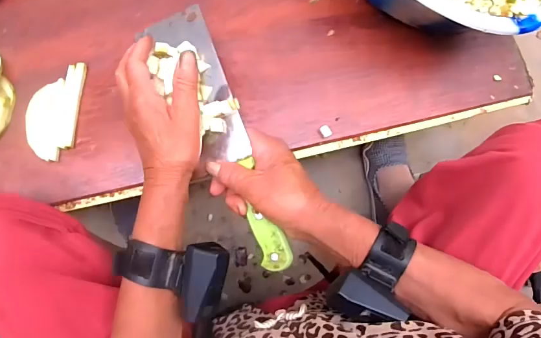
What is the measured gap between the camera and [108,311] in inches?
13.46

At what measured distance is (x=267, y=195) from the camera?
34.0 cm

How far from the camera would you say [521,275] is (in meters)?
0.321

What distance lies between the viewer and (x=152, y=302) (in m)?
0.319

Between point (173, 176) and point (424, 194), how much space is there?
0.263 m

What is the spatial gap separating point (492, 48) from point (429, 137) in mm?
268

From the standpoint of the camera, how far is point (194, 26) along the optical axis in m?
0.396

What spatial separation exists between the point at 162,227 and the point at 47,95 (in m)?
0.223

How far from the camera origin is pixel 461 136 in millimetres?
768

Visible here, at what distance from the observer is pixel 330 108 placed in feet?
1.490

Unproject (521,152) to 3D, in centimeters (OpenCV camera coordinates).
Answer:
(22.4, -1.2, 30.6)

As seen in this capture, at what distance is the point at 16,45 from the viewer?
41.5 cm

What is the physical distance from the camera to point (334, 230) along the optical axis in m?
0.335

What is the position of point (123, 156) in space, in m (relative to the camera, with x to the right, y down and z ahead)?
(-0.164, -0.013, 0.423)

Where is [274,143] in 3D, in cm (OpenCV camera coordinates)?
(0.4, -2.4, 36.9)

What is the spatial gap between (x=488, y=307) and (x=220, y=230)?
498 millimetres

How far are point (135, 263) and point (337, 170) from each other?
0.479 meters
